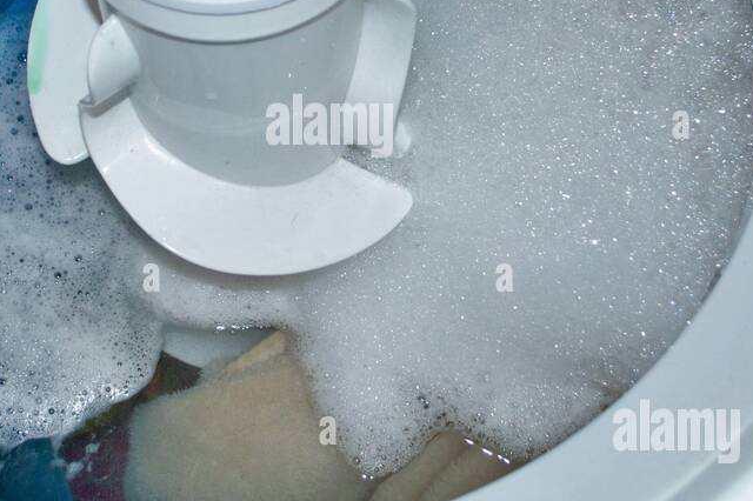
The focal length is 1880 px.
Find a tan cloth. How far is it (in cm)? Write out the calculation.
Location: (270, 461)
Edges: (130, 452), (502, 474)
Size in the image = sqrt((502 - 130)^2 + (474 - 452)^2) = 373 px
True size: about 15.7 cm
Distance from the camera = focal length * true size / size in the image = 1880 * 15.7 / 373 = 79.1 cm
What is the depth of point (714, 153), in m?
0.805
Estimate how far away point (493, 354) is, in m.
0.800
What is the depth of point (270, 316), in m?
0.824
